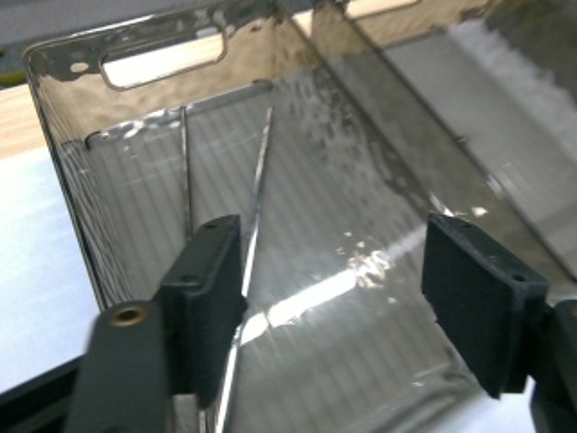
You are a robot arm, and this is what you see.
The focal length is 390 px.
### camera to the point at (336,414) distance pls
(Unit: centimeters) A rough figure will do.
21

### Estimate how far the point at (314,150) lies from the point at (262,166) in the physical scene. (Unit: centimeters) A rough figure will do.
4

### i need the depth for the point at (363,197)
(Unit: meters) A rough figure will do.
0.25

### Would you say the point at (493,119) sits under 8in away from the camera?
No

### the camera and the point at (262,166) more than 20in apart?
No

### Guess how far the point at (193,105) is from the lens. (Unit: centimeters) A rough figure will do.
31

